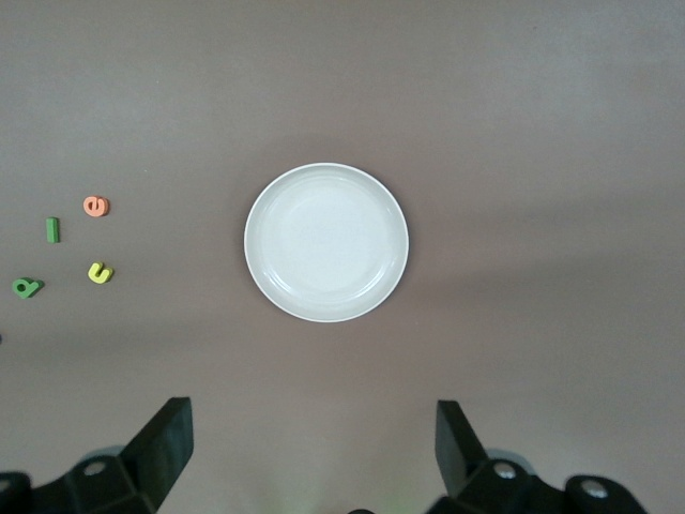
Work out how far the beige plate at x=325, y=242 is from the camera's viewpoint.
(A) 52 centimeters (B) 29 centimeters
(A)
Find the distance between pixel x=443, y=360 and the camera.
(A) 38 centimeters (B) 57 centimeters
(B)
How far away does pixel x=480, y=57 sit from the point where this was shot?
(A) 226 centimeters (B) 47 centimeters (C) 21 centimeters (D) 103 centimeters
(B)
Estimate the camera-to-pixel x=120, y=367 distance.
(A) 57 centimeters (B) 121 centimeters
(A)
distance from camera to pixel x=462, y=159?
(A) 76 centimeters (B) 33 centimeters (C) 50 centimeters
(C)
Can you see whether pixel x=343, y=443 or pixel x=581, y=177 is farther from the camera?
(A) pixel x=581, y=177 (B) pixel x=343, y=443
(B)
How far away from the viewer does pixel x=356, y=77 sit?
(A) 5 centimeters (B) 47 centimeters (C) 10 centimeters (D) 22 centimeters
(B)
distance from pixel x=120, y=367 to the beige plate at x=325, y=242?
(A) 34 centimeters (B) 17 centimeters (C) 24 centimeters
(A)
